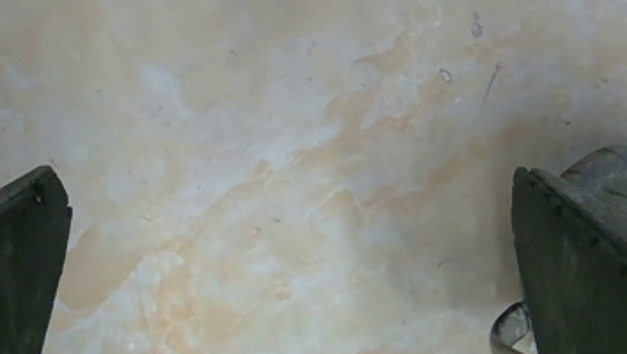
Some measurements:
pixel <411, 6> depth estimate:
31.5cm
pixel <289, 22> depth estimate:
30.2cm
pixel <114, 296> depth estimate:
30.3cm
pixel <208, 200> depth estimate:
30.7cm
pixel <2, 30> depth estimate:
27.4cm
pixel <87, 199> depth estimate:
29.4cm
